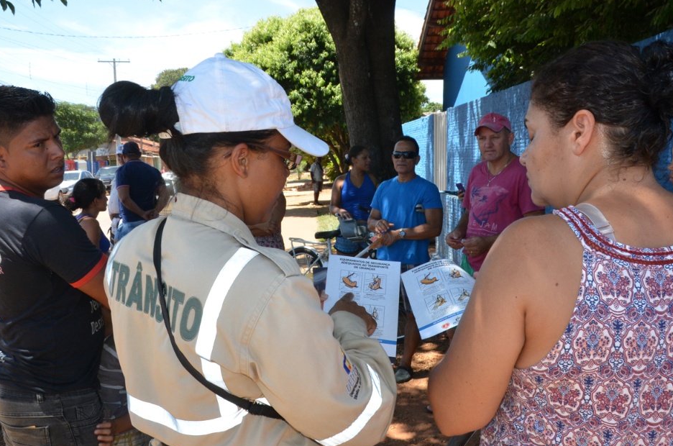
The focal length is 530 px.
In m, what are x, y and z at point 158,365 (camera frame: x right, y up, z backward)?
(-0.41, -0.33, -1.23)

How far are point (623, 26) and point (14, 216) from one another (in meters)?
5.97

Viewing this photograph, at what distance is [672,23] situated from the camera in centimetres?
479

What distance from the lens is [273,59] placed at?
18.5 m

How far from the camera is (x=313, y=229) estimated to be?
44.9 feet

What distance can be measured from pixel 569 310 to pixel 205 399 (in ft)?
2.75

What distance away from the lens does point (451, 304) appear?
2.80 meters

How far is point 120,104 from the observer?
136 cm

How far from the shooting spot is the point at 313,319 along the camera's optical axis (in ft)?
3.63

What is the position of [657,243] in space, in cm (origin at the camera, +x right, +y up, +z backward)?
(75, -5, -123)

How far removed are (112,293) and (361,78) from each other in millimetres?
6539

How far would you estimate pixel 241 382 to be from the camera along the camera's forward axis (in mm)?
1147

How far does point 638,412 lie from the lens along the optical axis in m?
1.23

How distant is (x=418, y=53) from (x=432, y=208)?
13.2m

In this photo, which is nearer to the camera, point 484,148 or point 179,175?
point 179,175

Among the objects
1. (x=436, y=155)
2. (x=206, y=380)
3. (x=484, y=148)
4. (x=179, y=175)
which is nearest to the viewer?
(x=206, y=380)

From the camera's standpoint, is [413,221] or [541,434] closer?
[541,434]

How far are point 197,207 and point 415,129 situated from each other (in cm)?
1070

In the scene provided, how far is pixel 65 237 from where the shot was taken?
188cm

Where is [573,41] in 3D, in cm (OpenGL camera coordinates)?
(278, 213, -619)

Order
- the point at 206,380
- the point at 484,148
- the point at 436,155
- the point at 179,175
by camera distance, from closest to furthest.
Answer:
the point at 206,380 → the point at 179,175 → the point at 484,148 → the point at 436,155

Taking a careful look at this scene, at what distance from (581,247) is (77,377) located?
5.96 feet
